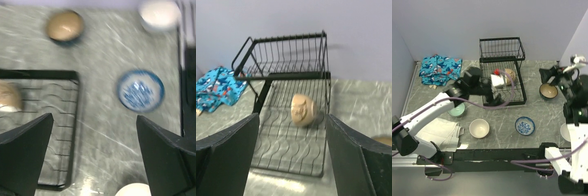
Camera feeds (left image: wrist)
Find the distance between the white bowl @ (159,12) and the camera. I need it in millimeters. Answer: about 492 millimetres
Is the distance from the camera to the point at (11,185) greater than the distance to the point at (27,69)? Answer: no
How far does the camera sit from the point at (160,147), in millimeters? Answer: about 90 millimetres
please estimate depth for the point at (14,115)
I need it in millimeters. Answer: about 467 millimetres
What distance is there between the white bowl @ (159,12) and the point at (160,147), in millimeters? Answer: about 523 millimetres
camera to the point at (30,173) longer than camera to the point at (27,45)? Answer: no
How far apart are the point at (14,115) and the point at (30,173) in real space, point to point, in millimeters? Answer: about 412 millimetres
Camera distance of the point at (185,35), in millimeters? Answer: about 519 millimetres
